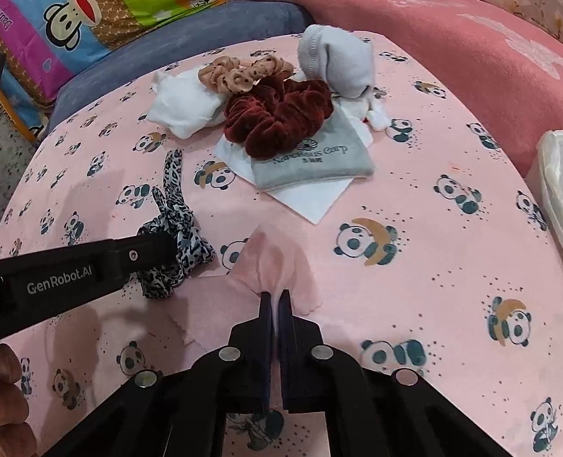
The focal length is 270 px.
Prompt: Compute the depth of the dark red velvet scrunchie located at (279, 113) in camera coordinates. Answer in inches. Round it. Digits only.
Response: 6

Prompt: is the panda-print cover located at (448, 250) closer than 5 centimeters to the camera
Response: nope

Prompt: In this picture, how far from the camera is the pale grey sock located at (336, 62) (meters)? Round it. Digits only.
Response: 0.15

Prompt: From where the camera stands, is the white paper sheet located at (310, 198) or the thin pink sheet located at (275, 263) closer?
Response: thin pink sheet

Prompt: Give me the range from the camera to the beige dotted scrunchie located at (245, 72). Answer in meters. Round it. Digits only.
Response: 0.16

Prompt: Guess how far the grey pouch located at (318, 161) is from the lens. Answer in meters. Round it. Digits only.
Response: 0.16

